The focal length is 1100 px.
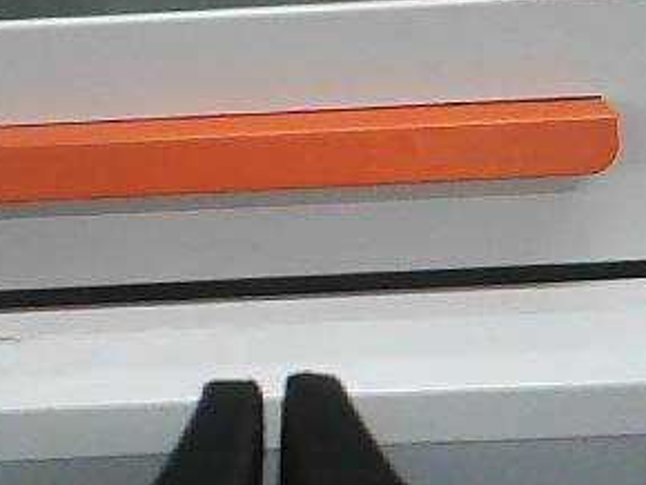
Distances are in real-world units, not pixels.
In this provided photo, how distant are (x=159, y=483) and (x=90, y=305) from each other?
0.344 metres

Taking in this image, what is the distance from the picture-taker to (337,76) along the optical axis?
401 mm

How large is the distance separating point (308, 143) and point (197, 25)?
0.059m

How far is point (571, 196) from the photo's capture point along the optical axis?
0.420m

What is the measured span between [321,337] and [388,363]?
0.095 feet

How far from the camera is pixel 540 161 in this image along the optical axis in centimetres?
39.4

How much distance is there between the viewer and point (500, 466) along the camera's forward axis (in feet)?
1.224

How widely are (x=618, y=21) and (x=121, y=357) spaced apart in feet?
0.709

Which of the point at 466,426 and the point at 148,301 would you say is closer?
the point at 466,426

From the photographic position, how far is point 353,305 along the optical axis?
0.420 metres

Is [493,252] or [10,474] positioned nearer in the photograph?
[10,474]

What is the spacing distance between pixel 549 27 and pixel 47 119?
18.6 centimetres

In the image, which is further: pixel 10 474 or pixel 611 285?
pixel 611 285

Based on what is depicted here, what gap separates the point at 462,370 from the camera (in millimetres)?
383

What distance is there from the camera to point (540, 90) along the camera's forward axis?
1.331 ft

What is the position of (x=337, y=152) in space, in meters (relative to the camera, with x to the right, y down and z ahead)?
(0.006, -0.032, 0.389)

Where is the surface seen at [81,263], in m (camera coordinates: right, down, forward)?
(-0.092, 0.008, 0.418)

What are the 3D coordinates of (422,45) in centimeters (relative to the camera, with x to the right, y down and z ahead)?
(3.7, -7.2, 39.8)

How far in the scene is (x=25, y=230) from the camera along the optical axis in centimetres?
40.9

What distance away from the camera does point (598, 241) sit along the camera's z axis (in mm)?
429

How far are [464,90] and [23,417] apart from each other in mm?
196
